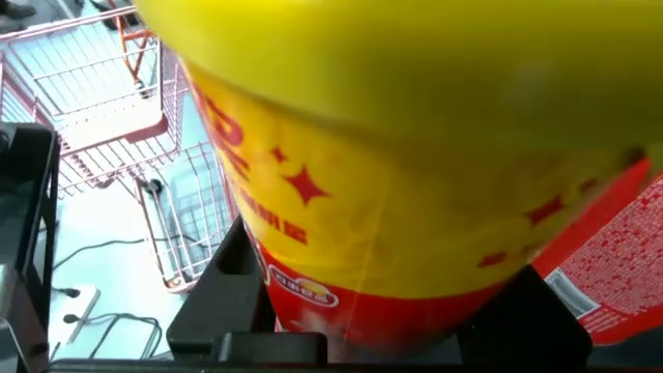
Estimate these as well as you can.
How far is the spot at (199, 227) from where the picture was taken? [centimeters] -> It's roughly 128.1 cm from the lens.
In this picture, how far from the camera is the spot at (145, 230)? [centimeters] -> 123.8 cm.
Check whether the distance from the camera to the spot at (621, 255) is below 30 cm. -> Yes
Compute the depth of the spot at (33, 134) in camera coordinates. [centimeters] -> 41.8 cm or so.
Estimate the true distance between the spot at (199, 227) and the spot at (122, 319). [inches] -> Best guess: 15.1 in.
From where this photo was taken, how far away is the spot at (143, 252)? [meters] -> Close to 1.251 m.
